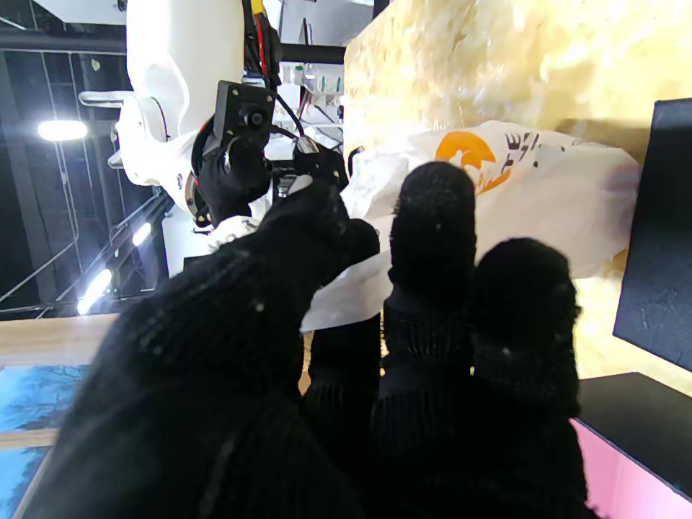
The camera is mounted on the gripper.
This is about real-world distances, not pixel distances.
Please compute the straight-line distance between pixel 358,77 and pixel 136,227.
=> About 4741 mm, straight-line.
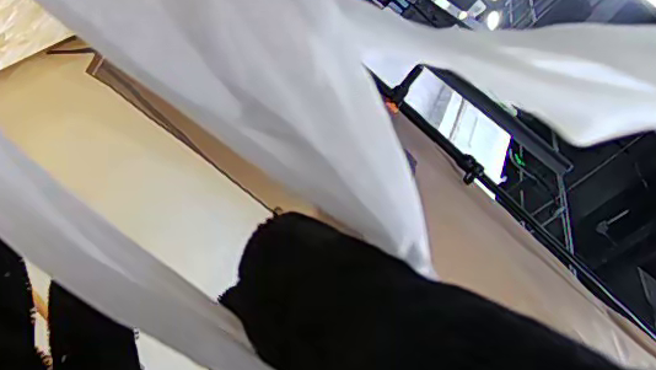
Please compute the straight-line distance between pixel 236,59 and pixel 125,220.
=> About 561 mm, straight-line.
